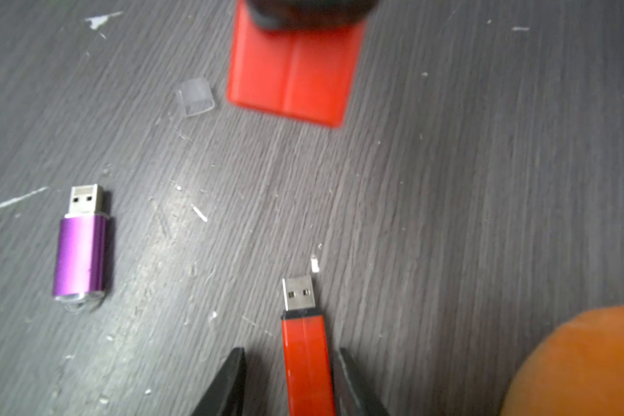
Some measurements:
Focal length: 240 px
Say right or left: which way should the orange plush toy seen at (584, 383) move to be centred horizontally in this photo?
left
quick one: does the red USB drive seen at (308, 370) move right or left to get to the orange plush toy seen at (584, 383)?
right
